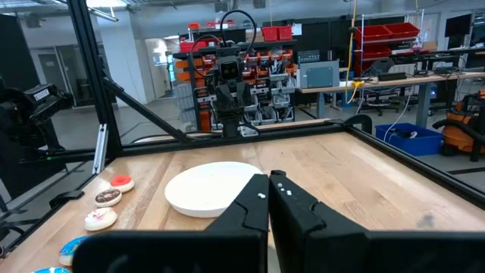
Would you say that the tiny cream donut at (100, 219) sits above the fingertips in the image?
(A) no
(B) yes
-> A
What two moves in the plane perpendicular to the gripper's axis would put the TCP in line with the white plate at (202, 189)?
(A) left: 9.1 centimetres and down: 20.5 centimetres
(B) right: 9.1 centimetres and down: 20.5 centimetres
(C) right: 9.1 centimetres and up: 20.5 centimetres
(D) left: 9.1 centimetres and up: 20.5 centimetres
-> A
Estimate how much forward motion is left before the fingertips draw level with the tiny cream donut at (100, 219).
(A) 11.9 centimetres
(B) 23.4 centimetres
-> B
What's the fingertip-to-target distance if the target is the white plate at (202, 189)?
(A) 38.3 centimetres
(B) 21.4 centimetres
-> A
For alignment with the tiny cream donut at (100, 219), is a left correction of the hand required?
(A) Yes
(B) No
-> A
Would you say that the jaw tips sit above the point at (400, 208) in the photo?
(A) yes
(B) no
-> A
